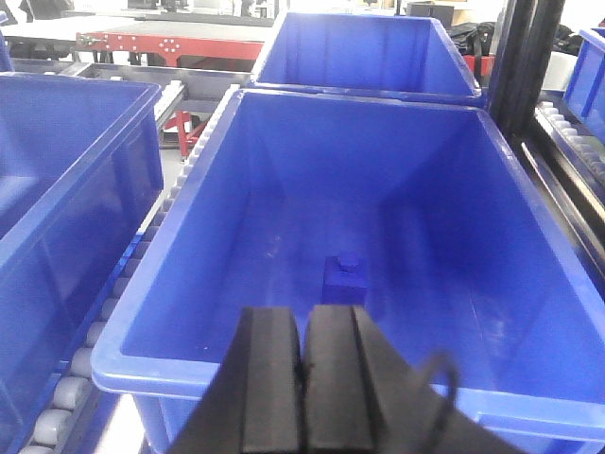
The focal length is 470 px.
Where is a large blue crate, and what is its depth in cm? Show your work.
Location: (584, 94)
Opposite edges: (584, 30), (584, 123)
Apparent span = 123 - 30 = 93 px
Actual span ≈ 19.2 cm
Depth = focal length · actual span / apparent span = 470 · 19.2 / 93 = 97.0 cm
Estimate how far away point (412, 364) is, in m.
0.487
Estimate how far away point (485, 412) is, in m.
0.269
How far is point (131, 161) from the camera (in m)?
0.602
